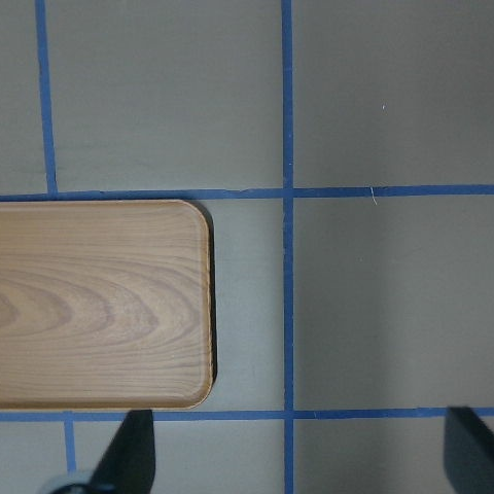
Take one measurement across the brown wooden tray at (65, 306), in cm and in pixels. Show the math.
True size ≈ 22.3 cm
Edge pixels: (67, 201), (70, 407)
Size in pixels = √((70 − 67)² + (407 − 201)²) = 206 px
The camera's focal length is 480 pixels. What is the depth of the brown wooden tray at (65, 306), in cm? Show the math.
Depth = focal length × true size / size in pixels = 480 × 22.3 / 206 = 52.0 cm
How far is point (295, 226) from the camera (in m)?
0.494
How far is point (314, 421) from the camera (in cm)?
52.1
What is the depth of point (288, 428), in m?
0.522
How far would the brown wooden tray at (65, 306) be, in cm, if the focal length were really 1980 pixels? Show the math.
Depth = focal length × true size / size in pixels = 1980 × 22.3 / 206 = 214.3 cm
